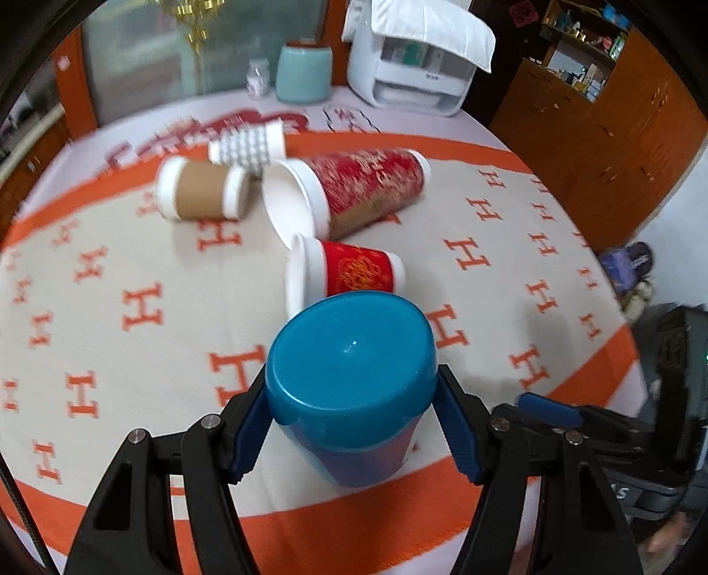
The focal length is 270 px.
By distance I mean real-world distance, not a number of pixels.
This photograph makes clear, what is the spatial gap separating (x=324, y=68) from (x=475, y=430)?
58.2cm

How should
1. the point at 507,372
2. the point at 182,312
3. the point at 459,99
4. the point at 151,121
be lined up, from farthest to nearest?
the point at 459,99, the point at 151,121, the point at 507,372, the point at 182,312

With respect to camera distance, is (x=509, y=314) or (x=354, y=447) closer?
(x=354, y=447)

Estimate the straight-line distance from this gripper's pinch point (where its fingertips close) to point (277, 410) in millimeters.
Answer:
48

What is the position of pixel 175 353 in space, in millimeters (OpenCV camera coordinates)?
(-145, 44, 188)

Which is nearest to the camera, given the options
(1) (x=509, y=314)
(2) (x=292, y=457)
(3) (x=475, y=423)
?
(3) (x=475, y=423)

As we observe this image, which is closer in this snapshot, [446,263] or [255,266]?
[255,266]

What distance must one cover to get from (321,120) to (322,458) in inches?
19.54

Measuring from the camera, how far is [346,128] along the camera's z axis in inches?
15.75

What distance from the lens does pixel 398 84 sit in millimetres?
418

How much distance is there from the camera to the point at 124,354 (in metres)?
0.175

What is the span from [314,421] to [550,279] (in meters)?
0.378

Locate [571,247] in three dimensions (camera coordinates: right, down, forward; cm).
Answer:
(39.8, -9.6, 37.0)

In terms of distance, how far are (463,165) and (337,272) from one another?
377 mm

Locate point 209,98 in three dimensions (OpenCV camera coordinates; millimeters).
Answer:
(-326, -460, 430)

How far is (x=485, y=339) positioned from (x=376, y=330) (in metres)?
0.195

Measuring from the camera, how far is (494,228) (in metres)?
0.335

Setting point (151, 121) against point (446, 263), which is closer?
point (446, 263)

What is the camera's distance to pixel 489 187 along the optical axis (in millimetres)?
389

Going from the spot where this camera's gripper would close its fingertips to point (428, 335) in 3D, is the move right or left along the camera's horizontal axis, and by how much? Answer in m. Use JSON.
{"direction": "right", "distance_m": 0.028}

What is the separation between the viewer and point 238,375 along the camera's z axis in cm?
19.2

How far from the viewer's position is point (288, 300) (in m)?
0.222

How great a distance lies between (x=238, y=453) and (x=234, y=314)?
0.546 ft

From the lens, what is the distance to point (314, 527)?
0.147m

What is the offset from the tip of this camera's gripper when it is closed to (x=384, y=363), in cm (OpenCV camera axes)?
(1.1, -1.4, -4.2)

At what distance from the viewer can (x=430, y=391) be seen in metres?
0.094

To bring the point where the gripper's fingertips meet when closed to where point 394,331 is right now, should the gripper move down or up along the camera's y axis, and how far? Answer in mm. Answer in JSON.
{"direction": "up", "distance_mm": 24}
